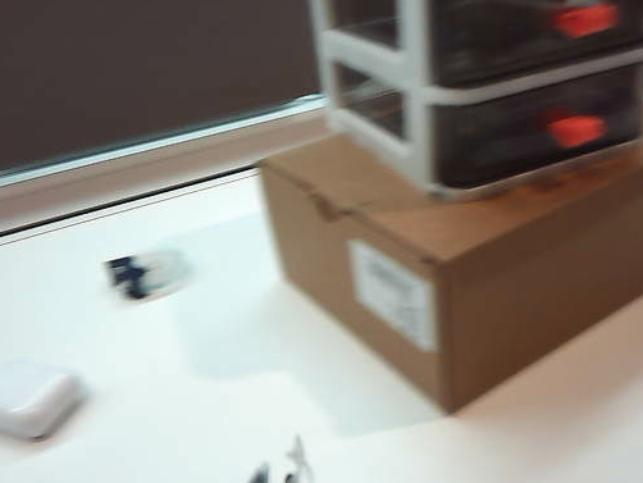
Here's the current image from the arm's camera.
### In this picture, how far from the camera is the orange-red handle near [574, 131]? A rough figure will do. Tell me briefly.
About 282 mm.

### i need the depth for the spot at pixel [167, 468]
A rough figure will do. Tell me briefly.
Somewhere near 276 mm.

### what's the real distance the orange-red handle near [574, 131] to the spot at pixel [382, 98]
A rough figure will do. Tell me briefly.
Approximately 114 mm.

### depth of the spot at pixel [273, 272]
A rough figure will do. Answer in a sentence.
The camera is 416 mm from the spot at pixel [273, 272].

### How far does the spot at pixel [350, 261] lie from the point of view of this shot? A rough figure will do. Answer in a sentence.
The depth is 307 mm.

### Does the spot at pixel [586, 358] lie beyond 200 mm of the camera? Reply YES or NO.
YES

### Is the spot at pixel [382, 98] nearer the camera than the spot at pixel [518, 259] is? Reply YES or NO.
NO

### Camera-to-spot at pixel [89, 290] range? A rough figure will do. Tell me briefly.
Close to 426 mm.

